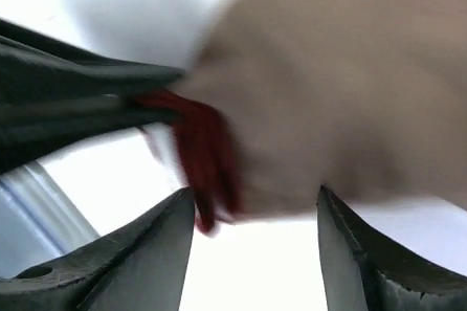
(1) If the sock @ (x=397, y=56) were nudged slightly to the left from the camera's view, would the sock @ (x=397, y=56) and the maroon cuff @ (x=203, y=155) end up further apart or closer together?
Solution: Closer together
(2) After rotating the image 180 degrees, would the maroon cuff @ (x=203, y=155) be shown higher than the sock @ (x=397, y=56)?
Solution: Yes
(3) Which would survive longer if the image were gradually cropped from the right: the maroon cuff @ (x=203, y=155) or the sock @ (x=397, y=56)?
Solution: The maroon cuff
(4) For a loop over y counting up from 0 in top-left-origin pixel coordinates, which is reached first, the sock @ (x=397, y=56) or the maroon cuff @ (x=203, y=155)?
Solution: The sock
